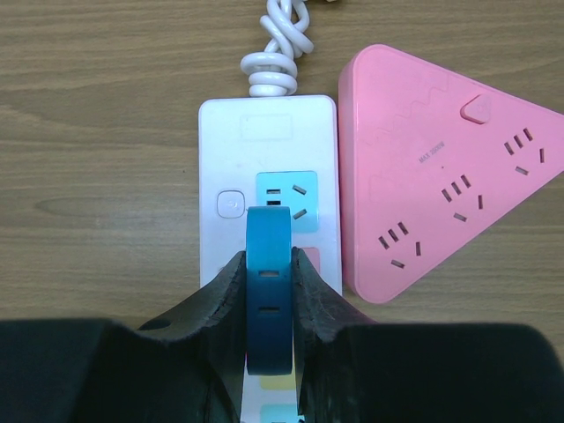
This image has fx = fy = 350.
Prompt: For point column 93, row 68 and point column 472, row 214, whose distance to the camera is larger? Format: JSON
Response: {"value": "point column 93, row 68"}

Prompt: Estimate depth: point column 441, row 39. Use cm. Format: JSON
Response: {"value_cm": 22.3}

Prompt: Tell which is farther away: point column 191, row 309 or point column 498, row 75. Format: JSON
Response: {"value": "point column 498, row 75"}

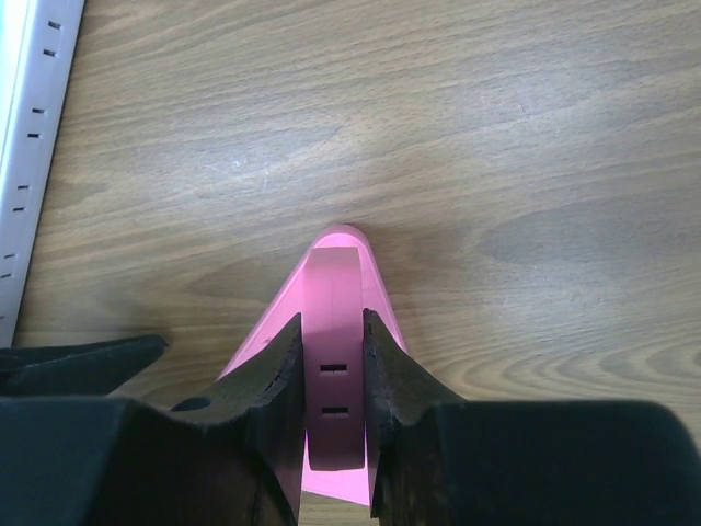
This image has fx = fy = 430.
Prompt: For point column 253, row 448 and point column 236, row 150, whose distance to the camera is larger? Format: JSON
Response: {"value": "point column 236, row 150"}

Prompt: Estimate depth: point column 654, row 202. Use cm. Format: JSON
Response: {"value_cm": 19.4}

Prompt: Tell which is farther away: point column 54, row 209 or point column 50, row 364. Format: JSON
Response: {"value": "point column 54, row 209"}

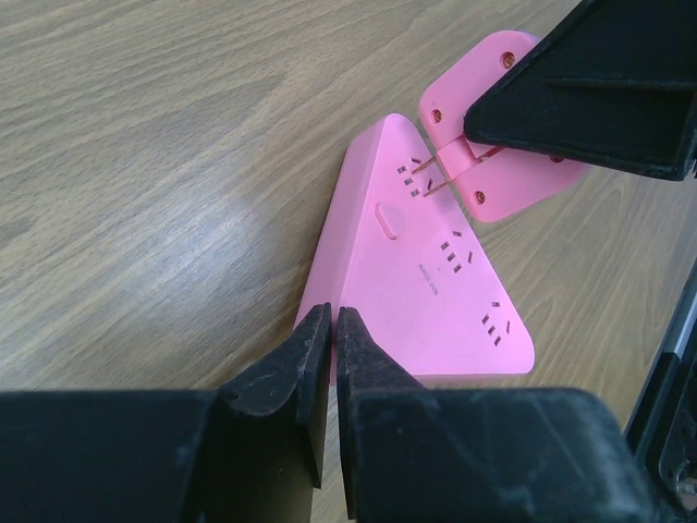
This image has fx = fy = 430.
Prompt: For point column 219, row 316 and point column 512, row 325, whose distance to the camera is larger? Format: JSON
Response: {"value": "point column 512, row 325"}

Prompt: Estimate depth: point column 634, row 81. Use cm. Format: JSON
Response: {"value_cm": 12.1}

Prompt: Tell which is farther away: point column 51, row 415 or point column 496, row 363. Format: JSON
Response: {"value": "point column 496, row 363"}

